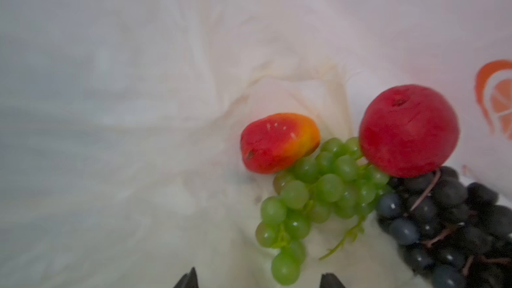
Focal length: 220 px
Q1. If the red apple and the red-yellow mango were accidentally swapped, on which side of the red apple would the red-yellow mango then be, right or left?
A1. right

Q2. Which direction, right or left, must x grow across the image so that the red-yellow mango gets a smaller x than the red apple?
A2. right

